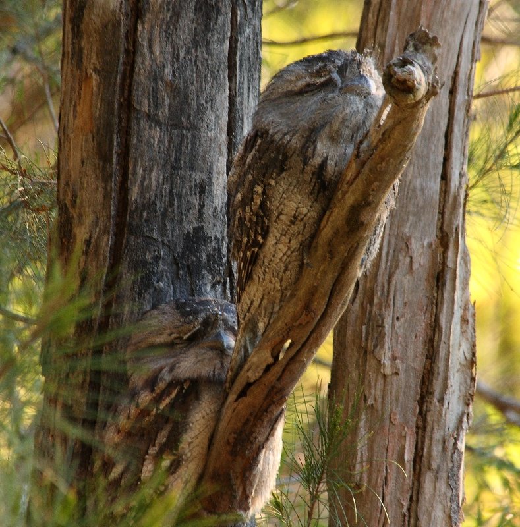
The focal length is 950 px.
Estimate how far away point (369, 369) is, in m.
1.101
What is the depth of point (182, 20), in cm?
101.7
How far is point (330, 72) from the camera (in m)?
0.956
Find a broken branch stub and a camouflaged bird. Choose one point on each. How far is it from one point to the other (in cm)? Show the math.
Broken branch stub: at (319, 280), depth ≈ 82.9 cm
Camouflaged bird: at (293, 177), depth ≈ 89.6 cm
Offset in the image plane ≈ 9.9 cm
Depth offset = 89.6 − 82.9 = 6.7 cm
Total distance = √(offset in the image plane² + depth offset²) = √(9.9² + 6.7²) = 12.0 cm
